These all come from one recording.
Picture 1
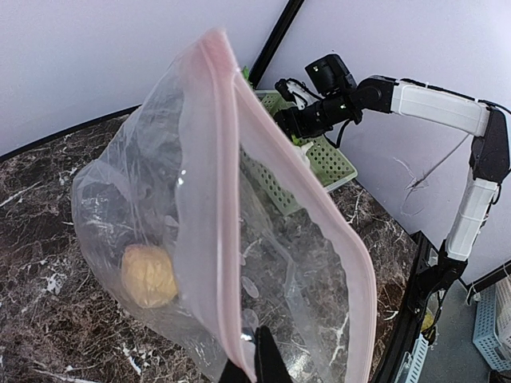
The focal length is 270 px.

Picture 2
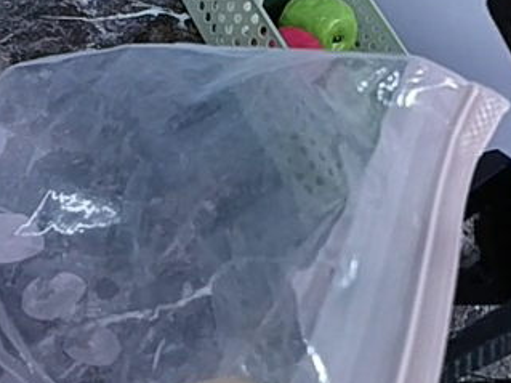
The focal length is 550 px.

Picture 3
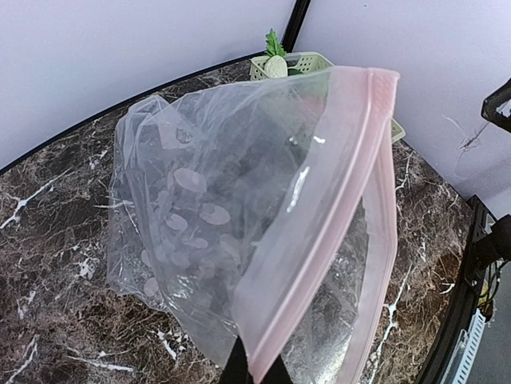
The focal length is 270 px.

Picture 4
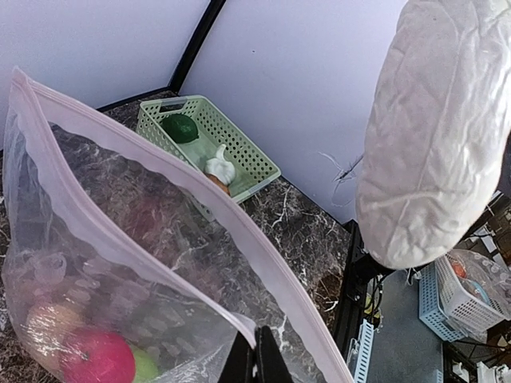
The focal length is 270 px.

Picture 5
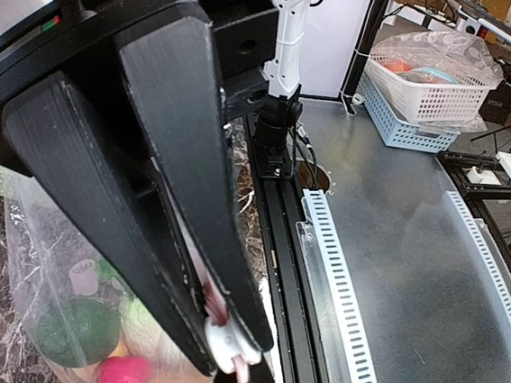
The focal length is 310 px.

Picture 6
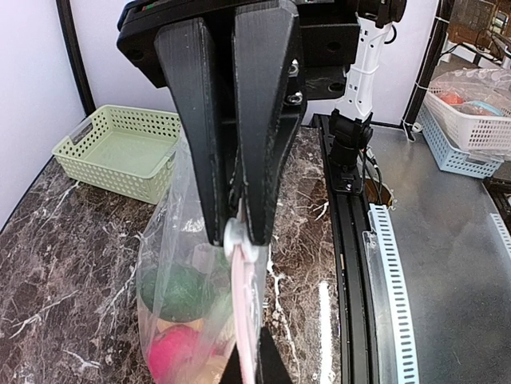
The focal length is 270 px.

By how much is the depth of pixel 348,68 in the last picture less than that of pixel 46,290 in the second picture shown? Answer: 0.191 meters
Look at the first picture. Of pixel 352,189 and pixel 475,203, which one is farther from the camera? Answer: pixel 352,189
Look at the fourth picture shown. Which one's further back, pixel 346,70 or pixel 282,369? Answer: pixel 346,70
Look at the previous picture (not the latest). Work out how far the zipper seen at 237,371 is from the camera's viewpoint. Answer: 0.068 meters
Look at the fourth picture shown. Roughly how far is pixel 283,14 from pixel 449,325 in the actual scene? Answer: 1.034 meters
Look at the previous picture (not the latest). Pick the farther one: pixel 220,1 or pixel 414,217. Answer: pixel 414,217
